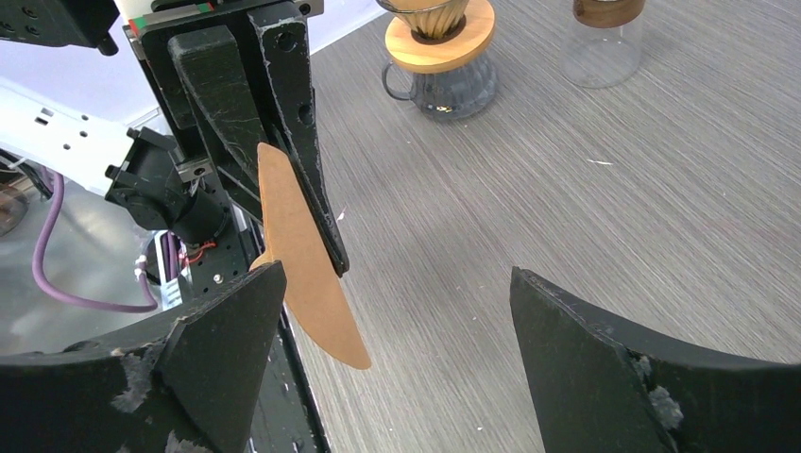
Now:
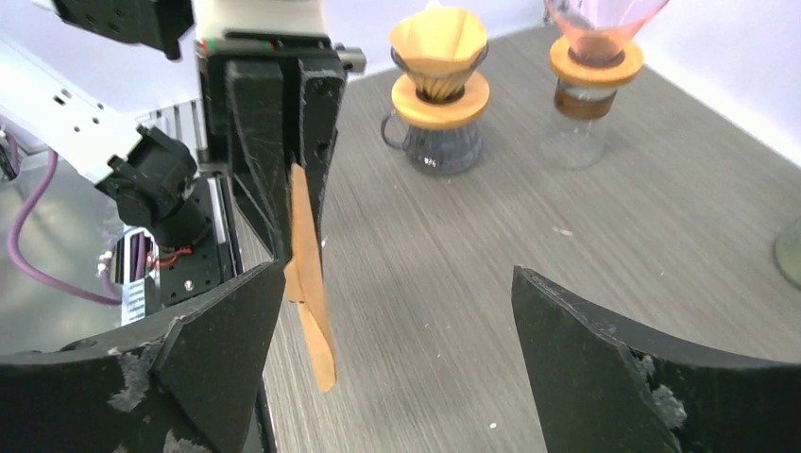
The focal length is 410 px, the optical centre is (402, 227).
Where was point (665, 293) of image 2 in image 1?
[729, 216]
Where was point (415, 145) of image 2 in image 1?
[422, 93]
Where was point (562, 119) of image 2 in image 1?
[587, 29]
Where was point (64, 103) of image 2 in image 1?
[47, 122]
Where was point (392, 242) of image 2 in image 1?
[412, 203]
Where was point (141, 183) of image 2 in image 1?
[143, 189]
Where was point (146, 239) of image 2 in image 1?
[174, 237]
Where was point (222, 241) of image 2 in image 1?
[243, 228]
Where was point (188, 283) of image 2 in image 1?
[217, 276]
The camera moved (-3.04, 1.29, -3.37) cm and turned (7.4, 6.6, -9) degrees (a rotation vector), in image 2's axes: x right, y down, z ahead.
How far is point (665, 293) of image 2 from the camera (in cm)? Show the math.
Match in image 1: (729, 216)
Lens distortion: small
With the camera's turn undone = (729, 216) rotated by (-7.4, -6.6, 9) degrees = (655, 312)
Parallax in y = 312 - 293 = 19 px
Pixels from centre = 312 - 227 = 85 px
Depth = (focal length * move down - pixels from centre * move ahead) / parallax = (410 * 1.29 - 85 * (-3.37)) / 19 = (528.9 - (-286.45)) / 19 = 815.35 / 19 = 42.9 cm
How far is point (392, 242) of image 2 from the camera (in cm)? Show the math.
Match in image 1: (412, 203)
Lens distortion: small
With the camera's turn undone = (412, 203) rotated by (-7.4, -6.6, 9) degrees = (364, 254)
Parallax in x = 364 - 392 = -28 px
Pixels from centre = 364 - 402 = -38 px
Depth = (focal length * move right - pixels from centre * move ahead) / parallax = (410 * (-3.04) - (-38) * (-3.37)) / (-28) = (-1246.4 - 128.06) / (-28) = -1374.46 / (-28) = 49.1 cm
